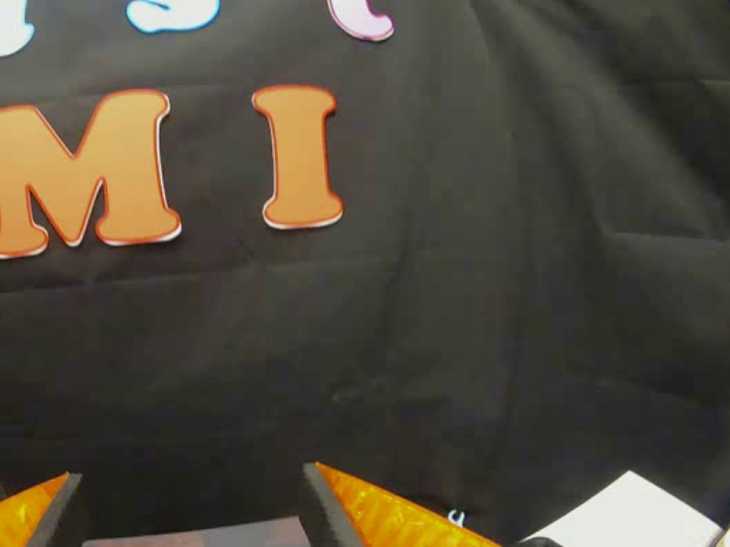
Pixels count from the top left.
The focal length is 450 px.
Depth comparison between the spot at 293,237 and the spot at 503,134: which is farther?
The spot at 503,134
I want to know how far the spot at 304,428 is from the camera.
92.0 centimeters
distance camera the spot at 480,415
110.4 centimeters
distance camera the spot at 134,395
76.7 centimeters
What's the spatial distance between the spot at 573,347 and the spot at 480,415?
31.7 centimeters
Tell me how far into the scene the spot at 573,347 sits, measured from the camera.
97.9 centimeters
